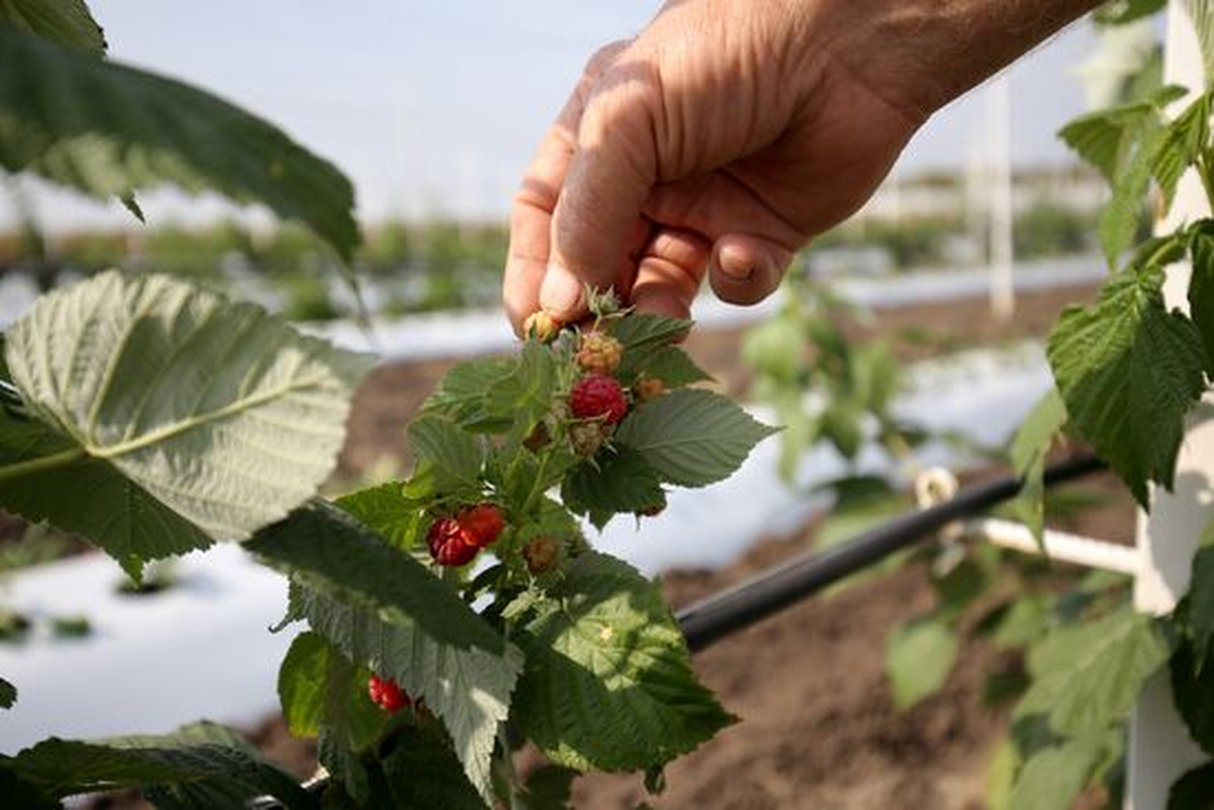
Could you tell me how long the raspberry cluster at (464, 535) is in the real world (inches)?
0.9

